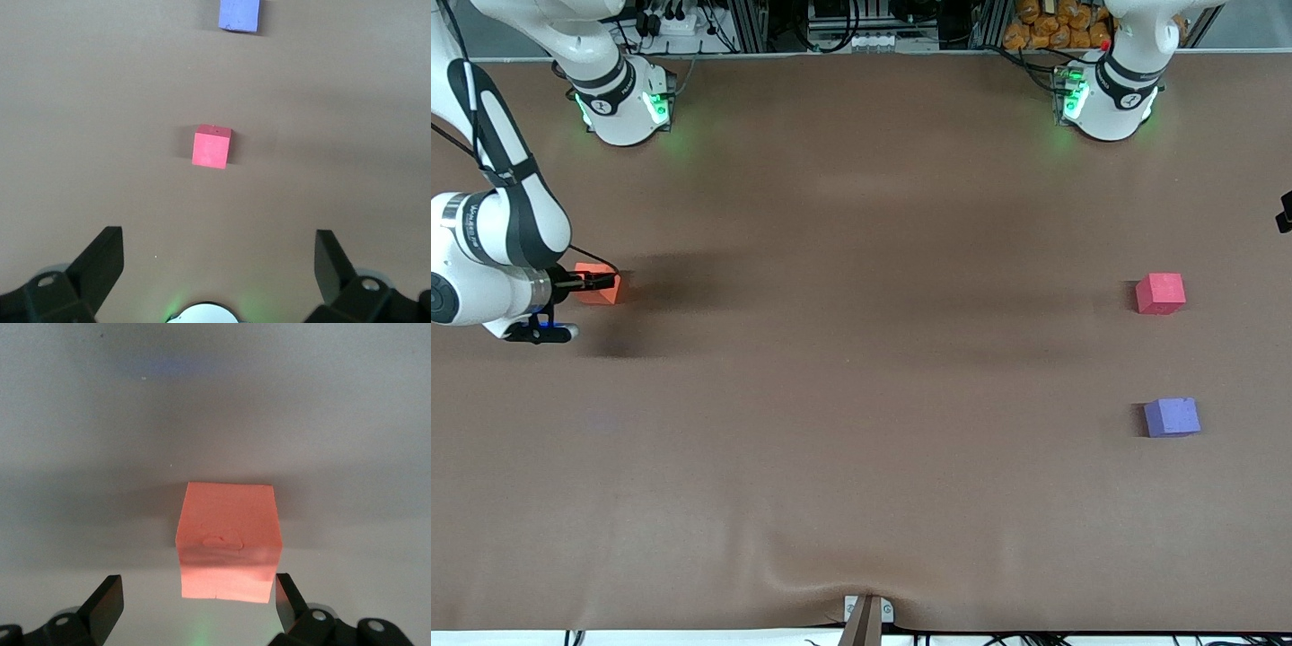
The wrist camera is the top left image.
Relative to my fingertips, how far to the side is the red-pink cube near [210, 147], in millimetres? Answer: 41 millimetres left
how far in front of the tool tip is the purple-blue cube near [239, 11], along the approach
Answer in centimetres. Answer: approximately 36.9 centimetres
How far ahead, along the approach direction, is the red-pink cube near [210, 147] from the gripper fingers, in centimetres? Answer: approximately 40.5 centimetres
